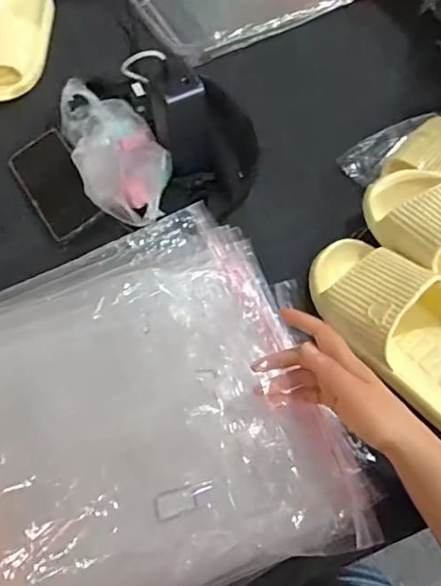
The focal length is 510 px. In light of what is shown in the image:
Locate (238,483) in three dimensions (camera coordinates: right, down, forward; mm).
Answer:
(15, 171, 450)

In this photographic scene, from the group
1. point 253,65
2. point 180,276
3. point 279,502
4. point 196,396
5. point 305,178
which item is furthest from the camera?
point 253,65

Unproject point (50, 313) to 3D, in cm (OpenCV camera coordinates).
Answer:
(-17.6, 2.2, 52.5)

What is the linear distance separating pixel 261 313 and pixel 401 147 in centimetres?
29.2

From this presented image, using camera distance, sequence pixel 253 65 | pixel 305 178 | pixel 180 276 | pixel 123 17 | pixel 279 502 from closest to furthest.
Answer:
1. pixel 279 502
2. pixel 180 276
3. pixel 305 178
4. pixel 253 65
5. pixel 123 17

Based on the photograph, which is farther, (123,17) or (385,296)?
(123,17)

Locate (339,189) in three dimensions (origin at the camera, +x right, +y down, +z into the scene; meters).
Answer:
(0.148, -0.128, 0.649)

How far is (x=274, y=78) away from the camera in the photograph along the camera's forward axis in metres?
0.744

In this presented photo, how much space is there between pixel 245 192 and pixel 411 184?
0.193 m

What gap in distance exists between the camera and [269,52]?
0.763 meters

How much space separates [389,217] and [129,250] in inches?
11.22

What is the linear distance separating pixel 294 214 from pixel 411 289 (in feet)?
0.610

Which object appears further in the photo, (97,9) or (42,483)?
(97,9)

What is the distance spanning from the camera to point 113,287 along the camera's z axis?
1.774 feet

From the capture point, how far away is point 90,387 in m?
0.499

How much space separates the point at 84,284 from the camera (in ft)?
1.784

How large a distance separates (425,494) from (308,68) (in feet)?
1.987

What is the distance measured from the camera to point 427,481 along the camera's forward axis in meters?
0.420

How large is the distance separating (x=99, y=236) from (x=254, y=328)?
1.055ft

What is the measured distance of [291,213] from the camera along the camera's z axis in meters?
0.635

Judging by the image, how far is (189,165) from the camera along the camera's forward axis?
0.635m

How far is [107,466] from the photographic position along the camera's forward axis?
46.4cm
